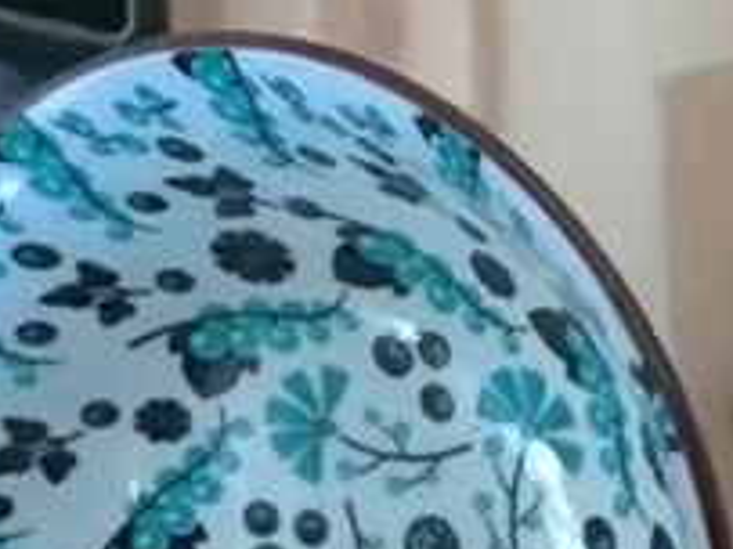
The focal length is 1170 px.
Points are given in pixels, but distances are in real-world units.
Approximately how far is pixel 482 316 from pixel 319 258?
0.02 meters

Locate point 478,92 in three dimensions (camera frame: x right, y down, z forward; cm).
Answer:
(2.2, -3.4, 23.0)

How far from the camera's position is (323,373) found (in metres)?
0.16

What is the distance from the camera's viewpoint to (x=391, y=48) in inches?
9.78

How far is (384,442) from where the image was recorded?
0.504 feet

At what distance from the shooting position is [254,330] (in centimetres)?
15.9

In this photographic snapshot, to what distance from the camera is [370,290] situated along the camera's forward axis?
149 millimetres

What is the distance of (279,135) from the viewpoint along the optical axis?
0.444 feet

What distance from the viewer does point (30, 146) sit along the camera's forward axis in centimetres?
14.8

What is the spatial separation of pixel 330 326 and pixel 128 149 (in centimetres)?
3.2

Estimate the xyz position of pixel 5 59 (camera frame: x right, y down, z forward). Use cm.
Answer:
(-8.3, -4.9, 30.8)

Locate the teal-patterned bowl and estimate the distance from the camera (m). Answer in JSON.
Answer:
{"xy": [272, 464], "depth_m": 0.161}

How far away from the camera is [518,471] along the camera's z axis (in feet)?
0.46
